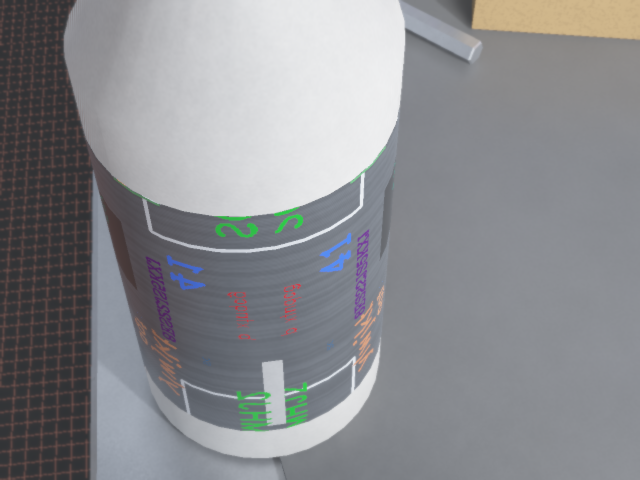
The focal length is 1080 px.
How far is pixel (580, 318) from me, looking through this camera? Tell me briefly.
Relative to the camera, pixel (580, 318) sits at a depth of 302 millimeters.
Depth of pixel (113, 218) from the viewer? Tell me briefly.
Pixel (113, 218) is at a depth of 218 millimeters.
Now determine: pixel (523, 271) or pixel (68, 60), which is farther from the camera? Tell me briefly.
Comparing how far pixel (523, 271) and pixel (68, 60) are from the camera, the farther is pixel (523, 271).
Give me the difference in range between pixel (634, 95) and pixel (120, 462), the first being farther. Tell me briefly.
Subtracting the depth of pixel (120, 462) from that of pixel (634, 95) gives 76 millimeters.
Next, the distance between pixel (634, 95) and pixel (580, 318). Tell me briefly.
Pixel (634, 95) and pixel (580, 318) are 92 millimeters apart.
